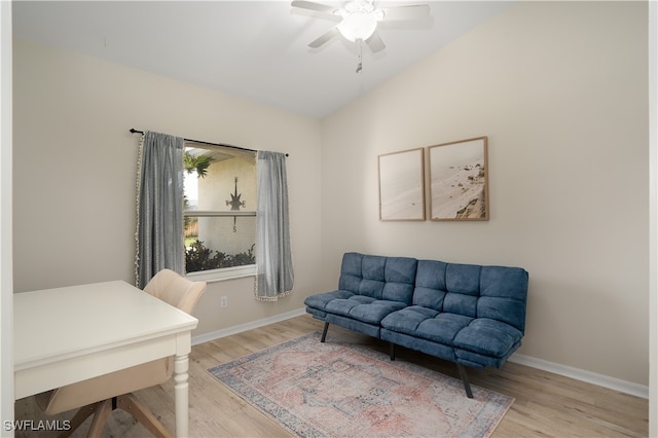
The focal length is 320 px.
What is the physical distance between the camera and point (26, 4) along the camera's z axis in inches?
82.2

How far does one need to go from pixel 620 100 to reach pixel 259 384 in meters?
3.41

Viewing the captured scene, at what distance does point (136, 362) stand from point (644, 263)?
319 centimetres

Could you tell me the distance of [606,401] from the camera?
2.16 meters

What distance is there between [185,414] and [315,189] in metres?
3.21

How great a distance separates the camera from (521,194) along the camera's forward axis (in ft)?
9.04

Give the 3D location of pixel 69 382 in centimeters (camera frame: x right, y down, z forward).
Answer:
(-100, 63, 121)

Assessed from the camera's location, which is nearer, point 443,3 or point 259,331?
point 443,3

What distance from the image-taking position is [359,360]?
2803mm

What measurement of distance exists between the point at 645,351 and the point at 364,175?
286 cm

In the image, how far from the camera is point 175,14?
2348 mm

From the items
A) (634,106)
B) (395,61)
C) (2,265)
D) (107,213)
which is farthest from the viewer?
(395,61)

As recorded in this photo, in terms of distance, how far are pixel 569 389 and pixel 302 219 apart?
10.2 ft

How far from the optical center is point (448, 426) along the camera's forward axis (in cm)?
191

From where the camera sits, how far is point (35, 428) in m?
1.91

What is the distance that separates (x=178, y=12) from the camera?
2336mm

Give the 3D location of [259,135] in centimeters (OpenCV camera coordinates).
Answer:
(-83, -100, 376)

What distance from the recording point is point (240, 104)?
3578mm

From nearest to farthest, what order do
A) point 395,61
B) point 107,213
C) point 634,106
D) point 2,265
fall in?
point 2,265 → point 634,106 → point 107,213 → point 395,61

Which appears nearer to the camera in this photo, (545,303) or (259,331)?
(545,303)

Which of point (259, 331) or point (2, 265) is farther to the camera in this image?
point (259, 331)

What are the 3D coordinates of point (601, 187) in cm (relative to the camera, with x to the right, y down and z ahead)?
(206, -24, 239)

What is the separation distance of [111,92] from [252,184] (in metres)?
1.57
